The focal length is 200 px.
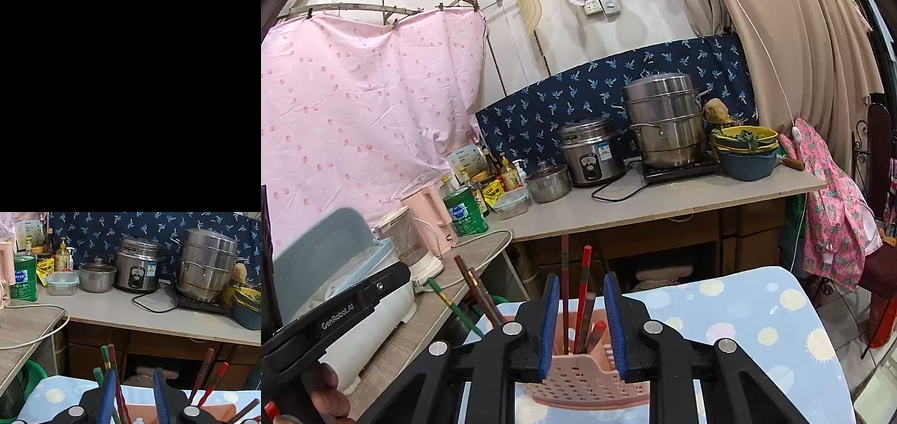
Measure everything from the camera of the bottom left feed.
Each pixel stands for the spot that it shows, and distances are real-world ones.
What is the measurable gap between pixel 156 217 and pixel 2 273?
0.877 m

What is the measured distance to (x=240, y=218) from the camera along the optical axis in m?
0.987

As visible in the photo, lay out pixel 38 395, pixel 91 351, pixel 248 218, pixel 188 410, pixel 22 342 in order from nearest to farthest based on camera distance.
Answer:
pixel 188 410
pixel 38 395
pixel 22 342
pixel 91 351
pixel 248 218

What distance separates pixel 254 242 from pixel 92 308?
102.6 centimetres

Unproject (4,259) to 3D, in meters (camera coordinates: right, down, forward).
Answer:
(-0.424, -0.199, 0.547)

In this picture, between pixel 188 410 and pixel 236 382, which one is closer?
pixel 188 410

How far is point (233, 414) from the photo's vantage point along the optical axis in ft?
0.854

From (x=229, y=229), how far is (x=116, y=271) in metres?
0.750

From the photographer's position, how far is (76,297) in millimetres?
859

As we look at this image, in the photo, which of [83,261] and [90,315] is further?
[83,261]

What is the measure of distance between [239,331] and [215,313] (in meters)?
0.161

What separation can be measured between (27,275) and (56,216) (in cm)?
63.6

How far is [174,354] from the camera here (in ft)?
2.819

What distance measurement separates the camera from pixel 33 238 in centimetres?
98.7

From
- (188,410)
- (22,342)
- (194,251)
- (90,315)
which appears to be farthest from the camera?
(194,251)

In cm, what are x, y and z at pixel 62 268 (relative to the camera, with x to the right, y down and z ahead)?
(-37.8, -27.2, 102.9)

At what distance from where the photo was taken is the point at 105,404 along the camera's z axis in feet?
0.287

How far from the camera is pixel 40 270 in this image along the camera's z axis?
0.931 m

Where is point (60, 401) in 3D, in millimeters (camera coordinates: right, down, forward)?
(-162, 192, 408)

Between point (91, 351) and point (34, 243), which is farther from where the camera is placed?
point (34, 243)

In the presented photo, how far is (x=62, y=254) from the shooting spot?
101.7cm

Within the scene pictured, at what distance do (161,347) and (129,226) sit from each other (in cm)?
73.1

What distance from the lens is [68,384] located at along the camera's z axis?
1.521 ft
